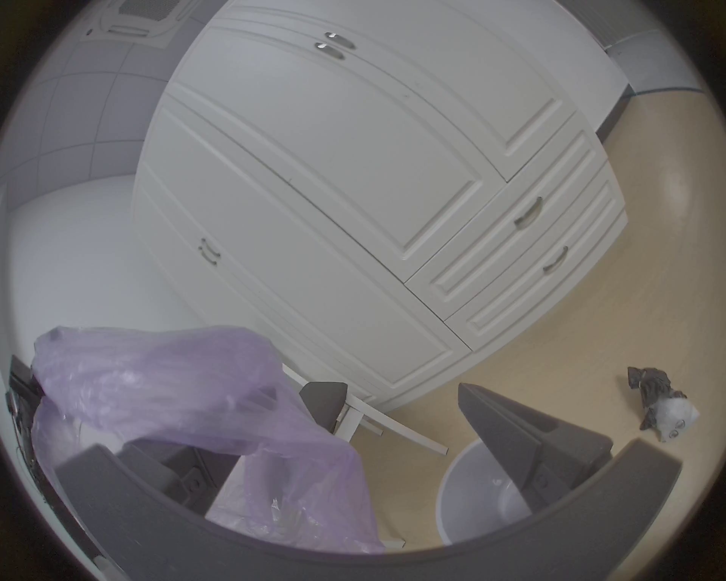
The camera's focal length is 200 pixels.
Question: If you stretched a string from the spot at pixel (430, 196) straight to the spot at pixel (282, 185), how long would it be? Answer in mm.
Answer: Somewhere around 407 mm.

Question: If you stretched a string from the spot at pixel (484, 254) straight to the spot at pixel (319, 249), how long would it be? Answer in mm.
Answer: Somewhere around 468 mm.

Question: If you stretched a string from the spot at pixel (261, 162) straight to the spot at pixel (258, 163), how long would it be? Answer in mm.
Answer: Somewhere around 11 mm.

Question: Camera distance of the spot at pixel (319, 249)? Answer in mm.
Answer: Depth: 560 mm.

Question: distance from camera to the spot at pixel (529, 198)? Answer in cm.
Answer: Its depth is about 39.4 cm.

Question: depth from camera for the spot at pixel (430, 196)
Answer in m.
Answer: About 0.453 m.

